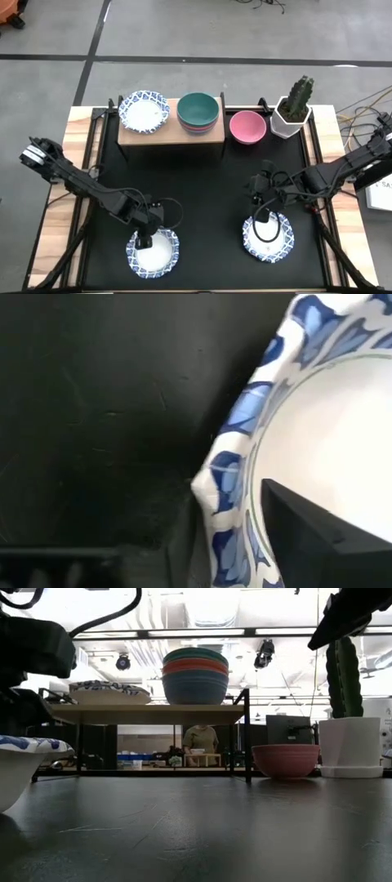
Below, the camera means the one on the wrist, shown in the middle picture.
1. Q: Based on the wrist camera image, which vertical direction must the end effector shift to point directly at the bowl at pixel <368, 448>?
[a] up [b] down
[a]
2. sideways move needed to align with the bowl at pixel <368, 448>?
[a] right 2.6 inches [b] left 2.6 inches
[a]
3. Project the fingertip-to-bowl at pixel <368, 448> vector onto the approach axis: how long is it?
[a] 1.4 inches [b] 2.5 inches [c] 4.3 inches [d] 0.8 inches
[d]
